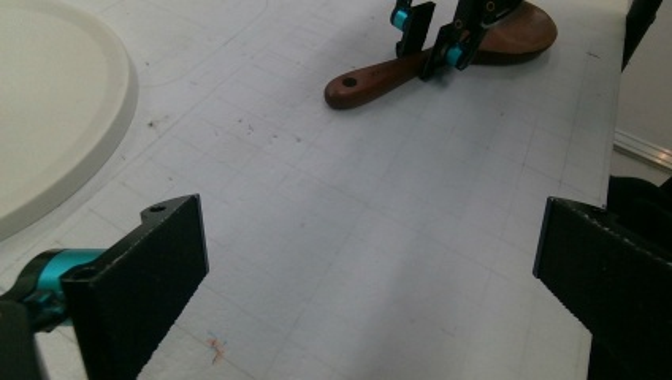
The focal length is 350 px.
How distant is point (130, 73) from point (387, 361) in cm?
22.4

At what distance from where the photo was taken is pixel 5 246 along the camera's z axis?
160 millimetres

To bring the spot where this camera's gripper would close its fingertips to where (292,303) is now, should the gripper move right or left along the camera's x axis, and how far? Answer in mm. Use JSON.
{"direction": "left", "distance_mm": 30}

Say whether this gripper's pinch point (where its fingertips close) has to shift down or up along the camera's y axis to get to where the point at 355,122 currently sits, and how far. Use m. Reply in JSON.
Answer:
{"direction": "up", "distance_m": 0.051}

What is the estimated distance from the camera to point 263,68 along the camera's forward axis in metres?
0.242

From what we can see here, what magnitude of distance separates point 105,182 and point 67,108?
0.054m

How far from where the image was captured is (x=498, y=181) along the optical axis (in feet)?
0.675

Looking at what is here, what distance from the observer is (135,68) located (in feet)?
0.758

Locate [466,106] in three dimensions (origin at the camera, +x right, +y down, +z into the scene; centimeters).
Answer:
(9.1, -5.8, 23.9)

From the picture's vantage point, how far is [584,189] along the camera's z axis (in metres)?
0.208

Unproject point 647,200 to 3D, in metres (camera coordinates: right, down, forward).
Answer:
(0.305, 0.010, 0.335)

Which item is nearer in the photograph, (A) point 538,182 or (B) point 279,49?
(A) point 538,182

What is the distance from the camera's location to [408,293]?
0.539 ft

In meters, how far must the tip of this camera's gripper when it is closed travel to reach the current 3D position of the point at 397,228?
0.074

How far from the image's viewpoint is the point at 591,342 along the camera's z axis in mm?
161

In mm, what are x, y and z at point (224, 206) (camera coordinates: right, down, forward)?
(-59, 9, 181)

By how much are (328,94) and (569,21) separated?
0.843ft

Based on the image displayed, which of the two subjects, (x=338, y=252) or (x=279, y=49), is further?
(x=279, y=49)

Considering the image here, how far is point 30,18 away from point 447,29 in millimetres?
282

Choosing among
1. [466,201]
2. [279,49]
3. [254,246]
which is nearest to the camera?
[254,246]

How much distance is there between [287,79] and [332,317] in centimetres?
16.0

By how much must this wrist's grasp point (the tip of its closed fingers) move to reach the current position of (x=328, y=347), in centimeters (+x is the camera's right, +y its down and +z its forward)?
(-1.3, 6.1, 3.5)

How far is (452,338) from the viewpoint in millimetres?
155

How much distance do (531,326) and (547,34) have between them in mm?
233

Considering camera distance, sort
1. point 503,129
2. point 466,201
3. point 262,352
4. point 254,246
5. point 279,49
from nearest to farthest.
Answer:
point 262,352 → point 254,246 → point 466,201 → point 503,129 → point 279,49

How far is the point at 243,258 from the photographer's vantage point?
166 mm
